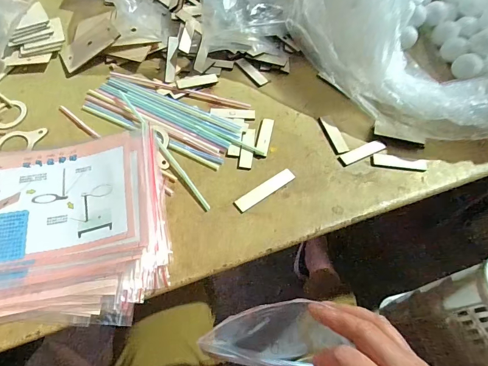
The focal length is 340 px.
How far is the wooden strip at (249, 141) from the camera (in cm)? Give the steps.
Opposite edges: (250, 128), (244, 169)
True size ~ 5.2 cm
Size in the image = sqrt((250 - 244)**2 + (169 - 128)**2) = 41 px
Depth = focal length * true size / size in the image = 340 * 5.2 / 41 = 43.1 cm
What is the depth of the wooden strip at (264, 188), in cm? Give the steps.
Opposite edges: (237, 208), (292, 172)
True size ~ 7.8 cm
Size in the image = sqrt((292 - 237)**2 + (208 - 172)**2) = 66 px
Depth = focal length * true size / size in the image = 340 * 7.8 / 66 = 40.2 cm
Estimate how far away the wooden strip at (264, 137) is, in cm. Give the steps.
Opposite edges: (268, 118), (260, 155)
True size ~ 4.8 cm
Size in the image = sqrt((268 - 260)**2 + (155 - 118)**2) = 38 px
Depth = focal length * true size / size in the image = 340 * 4.8 / 38 = 42.9 cm
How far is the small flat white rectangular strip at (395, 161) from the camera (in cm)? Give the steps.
Opposite edges: (370, 159), (427, 166)
True size ~ 6.8 cm
Size in the image = sqrt((427 - 370)**2 + (166 - 159)**2) = 57 px
Depth = focal length * true size / size in the image = 340 * 6.8 / 57 = 40.6 cm
